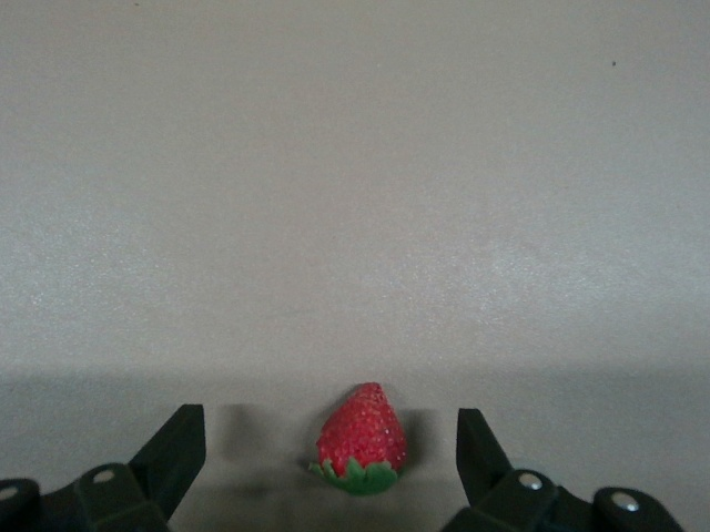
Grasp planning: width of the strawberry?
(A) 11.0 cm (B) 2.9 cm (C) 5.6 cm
(B)
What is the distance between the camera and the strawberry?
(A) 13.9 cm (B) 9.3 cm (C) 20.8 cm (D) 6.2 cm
(A)
